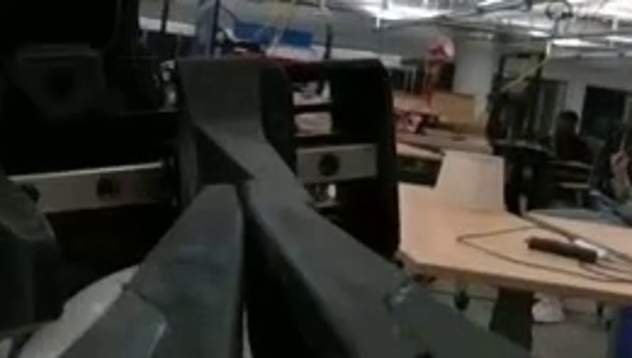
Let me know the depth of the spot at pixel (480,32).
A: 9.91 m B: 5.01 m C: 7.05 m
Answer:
B: 5.01 m
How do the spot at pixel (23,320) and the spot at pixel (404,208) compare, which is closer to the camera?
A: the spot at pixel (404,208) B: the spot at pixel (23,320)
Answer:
B: the spot at pixel (23,320)
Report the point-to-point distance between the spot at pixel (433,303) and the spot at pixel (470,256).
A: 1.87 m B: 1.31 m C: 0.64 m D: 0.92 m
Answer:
A: 1.87 m
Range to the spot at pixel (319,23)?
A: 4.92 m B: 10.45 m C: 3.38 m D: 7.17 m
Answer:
A: 4.92 m
